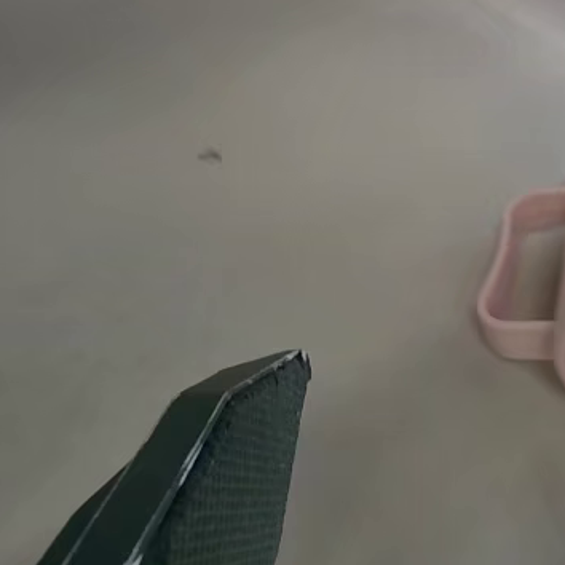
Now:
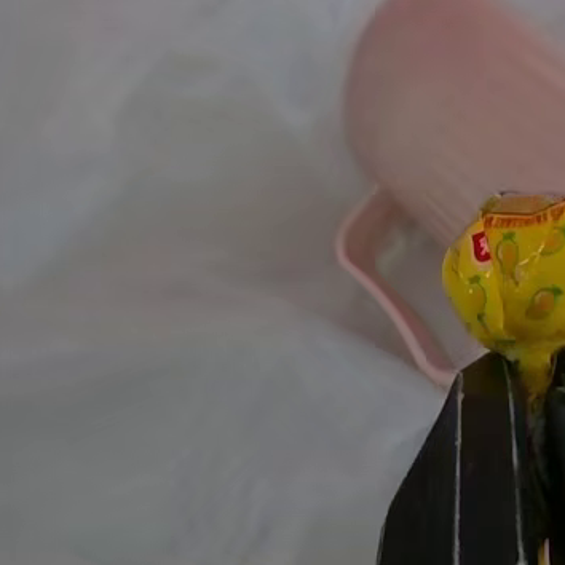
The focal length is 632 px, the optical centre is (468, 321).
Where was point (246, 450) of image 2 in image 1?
[233, 16]
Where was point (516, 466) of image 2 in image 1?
on the gripper
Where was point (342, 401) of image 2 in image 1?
[284, 10]
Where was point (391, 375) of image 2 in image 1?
[310, 7]
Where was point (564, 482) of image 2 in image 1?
on the gripper
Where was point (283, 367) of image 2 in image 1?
out of view
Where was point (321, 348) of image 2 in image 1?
out of view
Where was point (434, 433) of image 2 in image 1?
on the gripper
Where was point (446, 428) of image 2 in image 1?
on the gripper
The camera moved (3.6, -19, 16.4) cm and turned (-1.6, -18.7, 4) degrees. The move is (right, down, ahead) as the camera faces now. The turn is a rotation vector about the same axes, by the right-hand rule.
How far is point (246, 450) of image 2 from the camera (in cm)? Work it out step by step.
Same point in image 1: (233, 16)
Lens distortion: small
Without the rotation = (233, 16) rotated by (1.6, 18.7, -4) degrees = (428, 25)
Disparity in y = 25 - 450 = -425 px
Pixels from centre = 25 - 321 = -296 px
Depth = (focal length × move down - pixels from centre × move ahead) / disparity = (632 × (-19) - (-296) × 16.4) / (-425) = (-12008 - (-4854.4)) / (-425) = -7153.6 / (-425) = 16.8 cm
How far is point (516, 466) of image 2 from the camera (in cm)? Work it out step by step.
Same point in image 1: it moves with the camera, so can't triangulate
Estimated depth ≈ 6.5 cm
